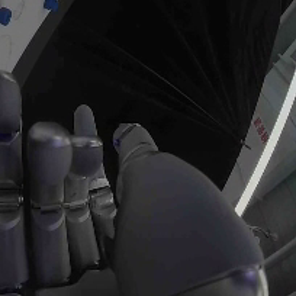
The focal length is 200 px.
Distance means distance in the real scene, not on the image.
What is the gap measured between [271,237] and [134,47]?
107.44 inches

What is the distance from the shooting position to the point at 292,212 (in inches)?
88.98

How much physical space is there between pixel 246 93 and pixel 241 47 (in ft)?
0.974

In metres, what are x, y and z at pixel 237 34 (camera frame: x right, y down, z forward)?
(0.531, -0.533, 1.018)

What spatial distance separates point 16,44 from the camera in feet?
0.743

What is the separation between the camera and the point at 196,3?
843 millimetres

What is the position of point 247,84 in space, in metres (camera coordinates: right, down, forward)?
(0.702, -0.353, 1.258)

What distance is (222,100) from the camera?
3.887ft

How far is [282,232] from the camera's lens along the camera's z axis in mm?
2276

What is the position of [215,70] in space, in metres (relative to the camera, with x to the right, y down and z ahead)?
(0.392, -0.357, 1.064)

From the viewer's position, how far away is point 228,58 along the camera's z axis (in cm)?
107.0

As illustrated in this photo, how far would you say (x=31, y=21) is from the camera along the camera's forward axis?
246 millimetres

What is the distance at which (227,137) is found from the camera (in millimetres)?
1341

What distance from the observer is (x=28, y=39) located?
0.881ft
